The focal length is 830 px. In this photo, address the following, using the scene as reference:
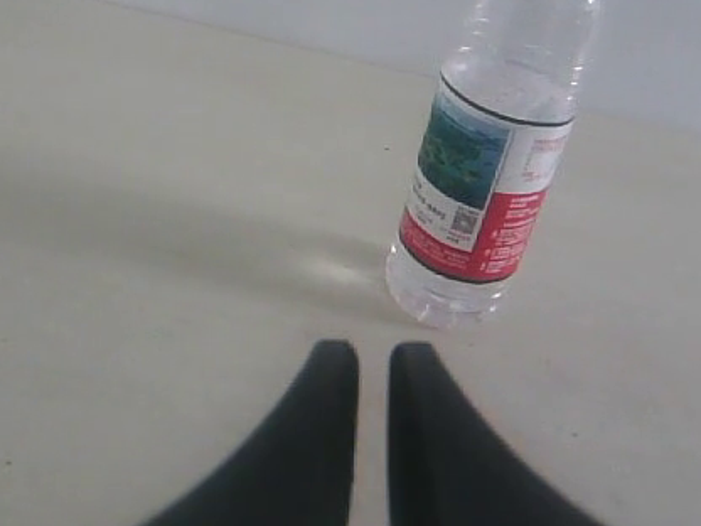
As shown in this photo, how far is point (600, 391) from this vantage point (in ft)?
1.381

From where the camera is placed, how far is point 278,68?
63.6 cm

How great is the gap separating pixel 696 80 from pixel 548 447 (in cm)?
42.9

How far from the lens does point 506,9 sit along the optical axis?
341mm

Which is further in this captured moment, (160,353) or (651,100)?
(651,100)

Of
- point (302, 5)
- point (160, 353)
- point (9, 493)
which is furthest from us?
point (302, 5)

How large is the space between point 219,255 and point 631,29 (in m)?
0.407

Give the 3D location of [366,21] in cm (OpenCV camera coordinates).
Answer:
(1.3, -19.6, 66.0)

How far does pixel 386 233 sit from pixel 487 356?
106 mm

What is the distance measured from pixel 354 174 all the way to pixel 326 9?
0.621ft

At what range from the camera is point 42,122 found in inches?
20.24

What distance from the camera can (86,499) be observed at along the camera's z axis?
0.321m

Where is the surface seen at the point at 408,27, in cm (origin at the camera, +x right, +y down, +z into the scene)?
(4.7, -19.1, 66.1)

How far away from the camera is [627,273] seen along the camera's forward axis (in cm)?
51.1

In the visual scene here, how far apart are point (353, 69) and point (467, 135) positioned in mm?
322

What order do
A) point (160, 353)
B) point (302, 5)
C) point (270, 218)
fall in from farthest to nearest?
point (302, 5) → point (270, 218) → point (160, 353)

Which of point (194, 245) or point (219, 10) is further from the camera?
point (219, 10)

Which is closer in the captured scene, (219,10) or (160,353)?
(160,353)

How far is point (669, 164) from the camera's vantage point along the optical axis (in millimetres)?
647

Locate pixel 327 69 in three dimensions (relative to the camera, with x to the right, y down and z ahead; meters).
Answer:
(-0.018, -0.154, 0.653)

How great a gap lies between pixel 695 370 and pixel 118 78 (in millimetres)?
413

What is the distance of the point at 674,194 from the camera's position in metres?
0.608

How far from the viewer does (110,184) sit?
478mm
